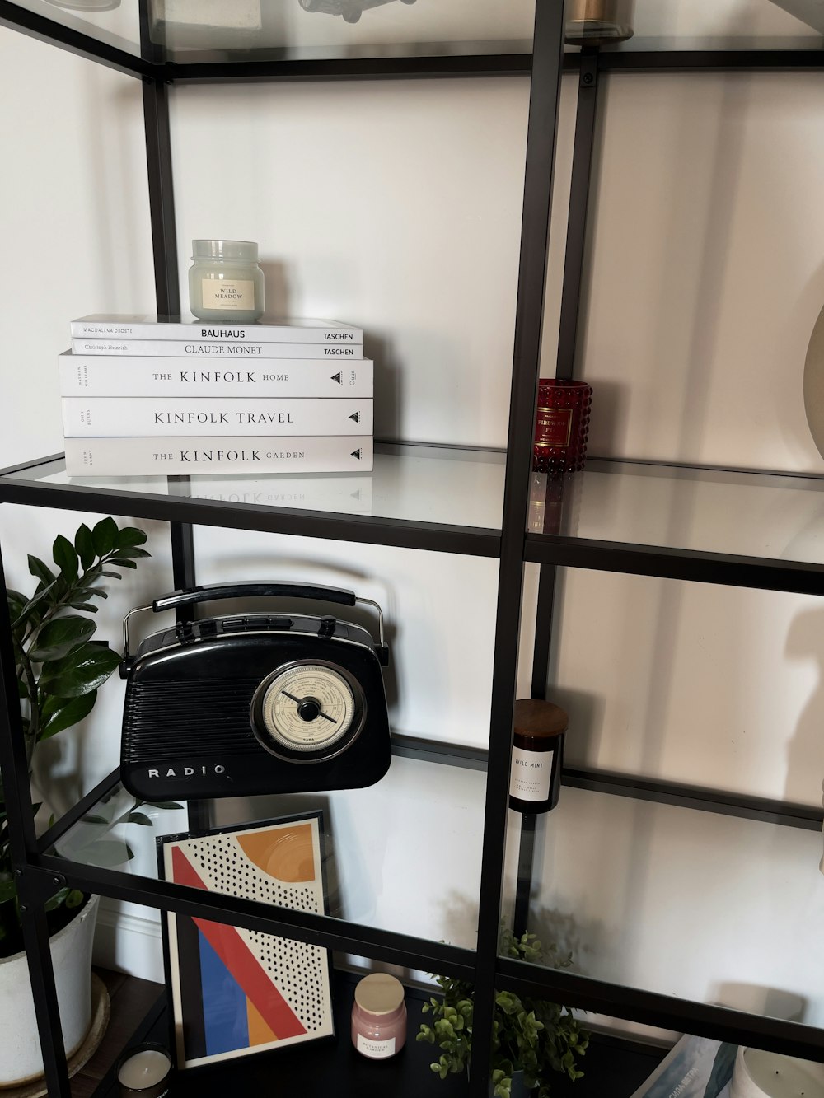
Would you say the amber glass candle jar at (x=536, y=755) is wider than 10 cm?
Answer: no
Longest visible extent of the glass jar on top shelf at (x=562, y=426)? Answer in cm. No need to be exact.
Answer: 9 cm
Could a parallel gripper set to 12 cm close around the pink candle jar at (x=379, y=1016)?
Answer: yes
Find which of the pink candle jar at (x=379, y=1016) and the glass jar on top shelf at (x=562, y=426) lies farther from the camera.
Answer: the pink candle jar
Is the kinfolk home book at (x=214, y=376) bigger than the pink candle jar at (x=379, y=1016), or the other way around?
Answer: the kinfolk home book
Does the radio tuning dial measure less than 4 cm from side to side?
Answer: no
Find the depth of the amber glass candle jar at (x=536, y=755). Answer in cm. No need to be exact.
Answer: 126 cm
